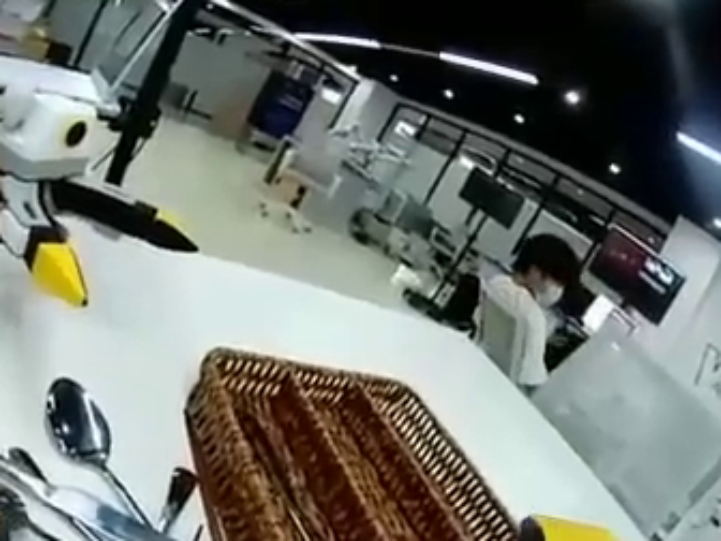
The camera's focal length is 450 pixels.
Depth comparison of the surface at (361,82) and the spoon at (76,421): the farther is the surface at (361,82).
Depth comparison of the surface at (584,194) and the surface at (110,501): the farther is the surface at (584,194).
Depth comparison of the surface at (443,164) and the surface at (63,318): the farther is the surface at (443,164).
The z-distance from the camera to the surface at (430,250) is 5.3 meters.
The distance between the lens and the surface at (436,99) is 5.7 meters.
